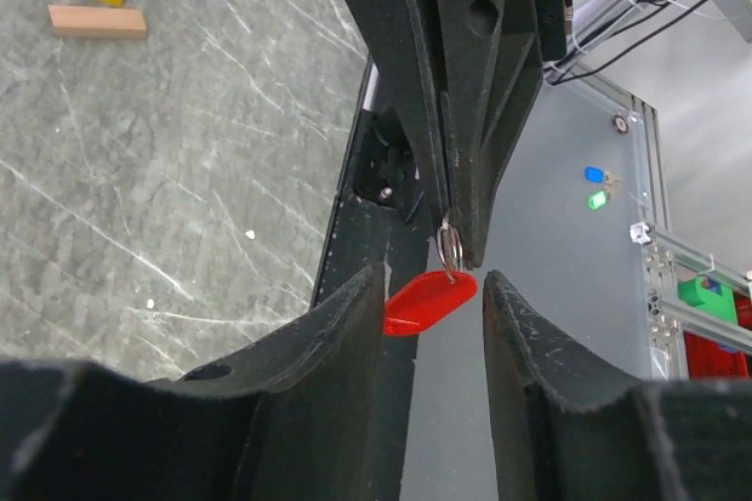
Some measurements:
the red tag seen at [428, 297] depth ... 17 cm.
